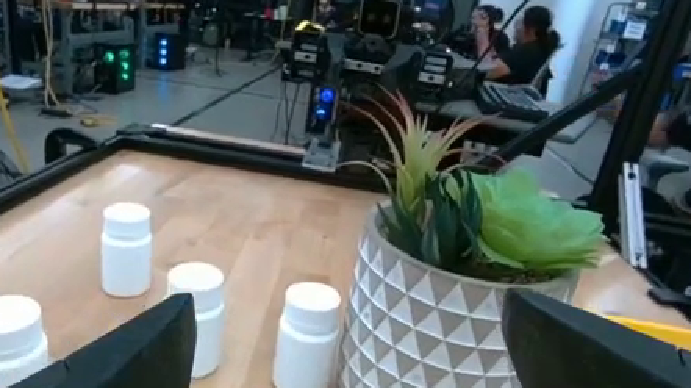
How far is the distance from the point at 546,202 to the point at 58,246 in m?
0.419

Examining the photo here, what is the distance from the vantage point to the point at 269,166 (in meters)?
0.767

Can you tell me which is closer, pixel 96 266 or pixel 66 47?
pixel 96 266

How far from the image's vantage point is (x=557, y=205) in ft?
0.988

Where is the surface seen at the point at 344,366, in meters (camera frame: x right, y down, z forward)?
(-0.001, 0.114, 0.329)

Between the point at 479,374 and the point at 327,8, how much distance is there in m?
1.155

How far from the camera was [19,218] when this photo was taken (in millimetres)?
489

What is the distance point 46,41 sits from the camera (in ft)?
13.434

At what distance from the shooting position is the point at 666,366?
0.233 ft

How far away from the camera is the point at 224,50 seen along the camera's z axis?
4872mm

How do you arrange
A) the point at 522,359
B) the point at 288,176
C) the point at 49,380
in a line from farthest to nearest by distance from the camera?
the point at 288,176
the point at 522,359
the point at 49,380

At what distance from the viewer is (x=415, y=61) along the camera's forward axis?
56.7 centimetres

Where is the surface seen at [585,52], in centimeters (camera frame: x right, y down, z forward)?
(165.9, -98.0, 371.9)

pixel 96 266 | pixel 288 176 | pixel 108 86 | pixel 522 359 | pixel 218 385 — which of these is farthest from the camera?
pixel 108 86

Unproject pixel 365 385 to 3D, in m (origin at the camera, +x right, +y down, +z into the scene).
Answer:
(0.012, 0.118, 0.308)

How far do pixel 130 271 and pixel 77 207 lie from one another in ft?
0.649

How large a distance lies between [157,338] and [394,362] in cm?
22.9

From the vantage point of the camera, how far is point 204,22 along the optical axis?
15.827 ft

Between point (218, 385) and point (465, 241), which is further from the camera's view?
point (218, 385)

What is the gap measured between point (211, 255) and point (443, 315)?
11.49 inches

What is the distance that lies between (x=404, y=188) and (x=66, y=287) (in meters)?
0.293

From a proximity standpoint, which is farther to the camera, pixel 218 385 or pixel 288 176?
pixel 288 176

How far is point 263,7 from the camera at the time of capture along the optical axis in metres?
4.759
